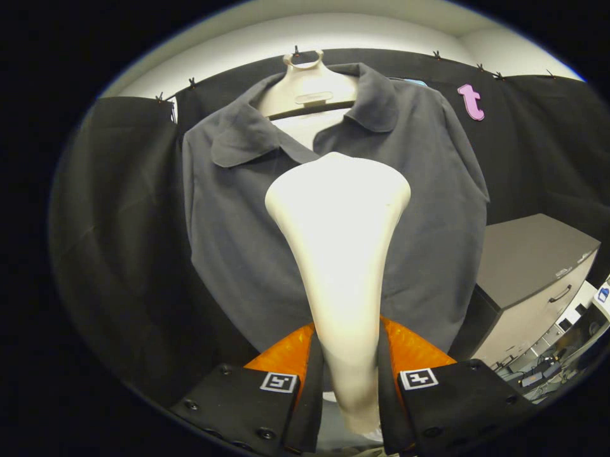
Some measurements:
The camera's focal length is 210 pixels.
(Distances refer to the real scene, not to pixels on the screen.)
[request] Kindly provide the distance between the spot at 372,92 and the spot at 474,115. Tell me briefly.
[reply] approx 1170 mm
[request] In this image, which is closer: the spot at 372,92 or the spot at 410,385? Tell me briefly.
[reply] The spot at 410,385 is closest.
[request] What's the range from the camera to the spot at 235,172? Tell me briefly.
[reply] 259 mm or so.
